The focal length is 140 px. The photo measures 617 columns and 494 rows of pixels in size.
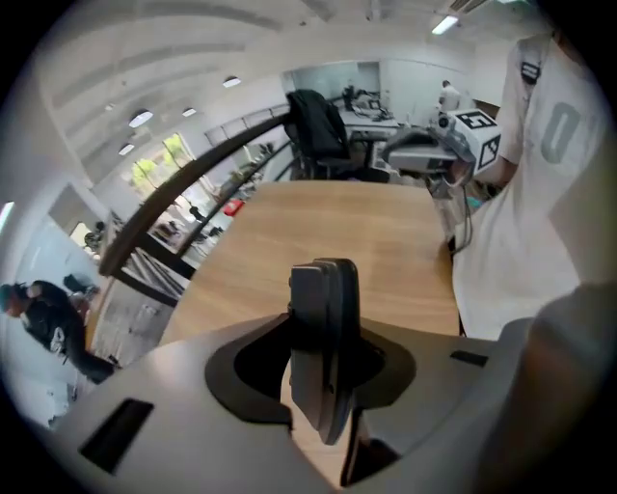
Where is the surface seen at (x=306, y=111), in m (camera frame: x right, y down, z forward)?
(-0.006, -1.112, 0.948)

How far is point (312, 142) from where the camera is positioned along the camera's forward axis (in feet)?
3.654

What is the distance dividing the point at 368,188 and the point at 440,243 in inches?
13.86

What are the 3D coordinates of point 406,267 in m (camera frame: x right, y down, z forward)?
(0.277, 0.061, 0.357)

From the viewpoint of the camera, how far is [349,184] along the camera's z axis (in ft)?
1.994

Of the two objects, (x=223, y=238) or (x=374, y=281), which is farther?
(x=223, y=238)

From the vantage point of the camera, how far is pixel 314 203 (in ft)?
1.874

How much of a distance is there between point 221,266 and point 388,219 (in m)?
0.602

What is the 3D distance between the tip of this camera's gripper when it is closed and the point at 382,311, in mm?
283

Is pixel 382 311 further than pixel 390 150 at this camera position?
Yes

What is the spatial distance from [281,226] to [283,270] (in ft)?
0.600

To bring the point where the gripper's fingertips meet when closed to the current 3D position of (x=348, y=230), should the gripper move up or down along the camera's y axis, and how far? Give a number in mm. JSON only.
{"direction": "up", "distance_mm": 105}

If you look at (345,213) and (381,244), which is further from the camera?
(345,213)

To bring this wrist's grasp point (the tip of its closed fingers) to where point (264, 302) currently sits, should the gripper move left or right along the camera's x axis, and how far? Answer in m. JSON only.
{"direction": "left", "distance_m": 0.120}

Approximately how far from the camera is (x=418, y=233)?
1.349 ft

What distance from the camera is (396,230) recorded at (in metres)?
0.433

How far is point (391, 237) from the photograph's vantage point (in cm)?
42.0

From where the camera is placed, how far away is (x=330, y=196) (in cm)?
58.1

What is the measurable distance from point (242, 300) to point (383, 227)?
0.490m

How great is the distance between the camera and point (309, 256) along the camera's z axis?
0.429 meters

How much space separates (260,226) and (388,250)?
450 mm

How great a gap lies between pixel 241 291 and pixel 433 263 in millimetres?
568

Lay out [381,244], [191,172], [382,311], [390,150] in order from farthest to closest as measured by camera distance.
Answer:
[191,172]
[381,244]
[382,311]
[390,150]

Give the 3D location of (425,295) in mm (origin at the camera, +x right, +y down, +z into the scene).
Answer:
(308, 130, 306)

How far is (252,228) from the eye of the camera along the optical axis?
54.3 centimetres

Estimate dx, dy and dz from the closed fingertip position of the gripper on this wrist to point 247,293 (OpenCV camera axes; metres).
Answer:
(-0.177, 0.083, 0.275)

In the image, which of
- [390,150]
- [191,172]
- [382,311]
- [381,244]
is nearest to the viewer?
[390,150]
